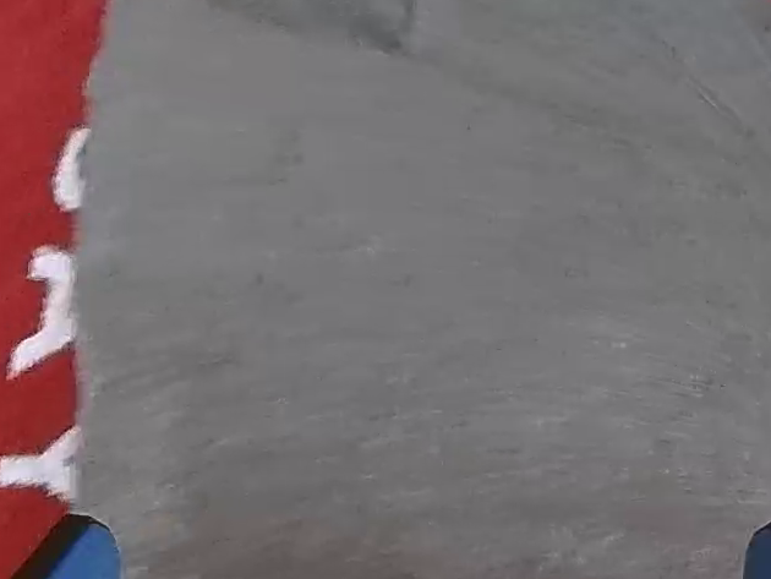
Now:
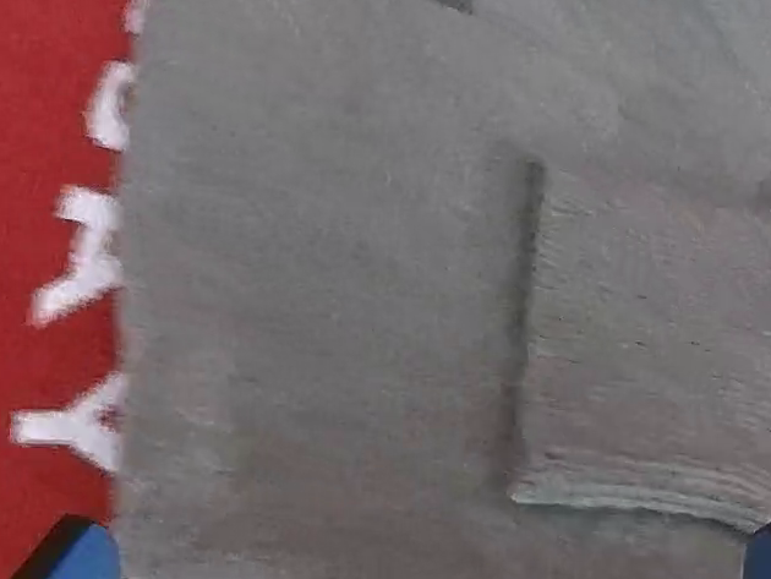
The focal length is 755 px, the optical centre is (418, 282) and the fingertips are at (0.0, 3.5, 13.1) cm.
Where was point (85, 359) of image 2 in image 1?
[55, 406]
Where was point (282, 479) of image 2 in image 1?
[231, 512]
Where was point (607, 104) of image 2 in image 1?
[549, 128]
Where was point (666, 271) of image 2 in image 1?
[621, 288]
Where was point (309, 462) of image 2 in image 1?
[256, 496]
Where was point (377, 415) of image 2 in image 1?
[320, 449]
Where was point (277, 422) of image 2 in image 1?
[226, 459]
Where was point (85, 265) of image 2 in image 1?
[53, 319]
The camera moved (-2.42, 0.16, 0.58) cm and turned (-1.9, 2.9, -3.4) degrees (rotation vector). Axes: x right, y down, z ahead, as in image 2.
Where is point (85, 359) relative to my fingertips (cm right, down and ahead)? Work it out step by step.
Match in image 1: (55, 406)
Lens distortion: too large to triangulate
Estimated depth ≈ 16.2 cm
Right of the camera ≈ -7.7 cm
Down from the camera ≈ 1.8 cm
Offset = (right, down, depth) - fingertips = (-7.7, 1.8, 16.2) - (0.0, 3.5, 13.1) = (-7.7, -1.7, 3.1) cm
Between the fingers? no
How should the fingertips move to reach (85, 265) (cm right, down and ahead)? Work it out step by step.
Match in image 1: (53, 319)
Lens distortion: too large to triangulate
Estimated depth ≈ 16.8 cm
Right of the camera ≈ -8.0 cm
Down from the camera ≈ -0.4 cm
Offset = (right, down, depth) - fingertips = (-8.0, -0.4, 16.8) - (0.0, 3.5, 13.1) = (-8.0, -3.9, 3.7) cm
Between the fingers? no
